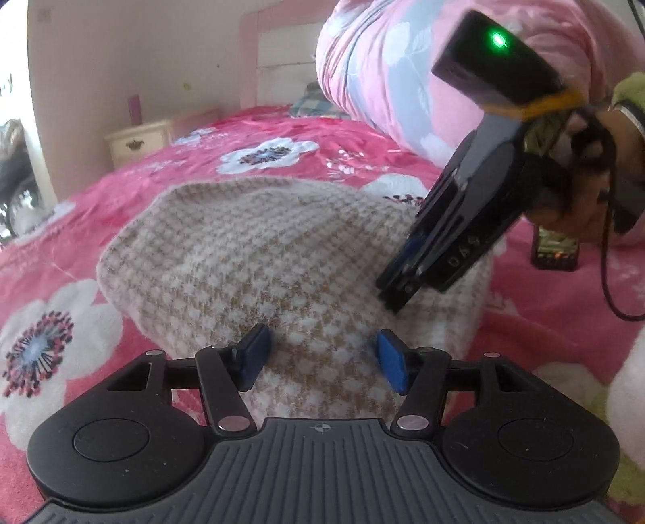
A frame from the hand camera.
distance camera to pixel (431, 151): 19.2 in
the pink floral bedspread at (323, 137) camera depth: 29.7 in
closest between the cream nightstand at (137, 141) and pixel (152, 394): Pixel (152, 394)
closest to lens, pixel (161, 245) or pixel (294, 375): Pixel (294, 375)
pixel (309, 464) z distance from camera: 2.0 in
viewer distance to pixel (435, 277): 6.2 in
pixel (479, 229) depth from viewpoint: 5.3 in
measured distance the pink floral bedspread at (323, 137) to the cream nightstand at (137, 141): 41.3 in
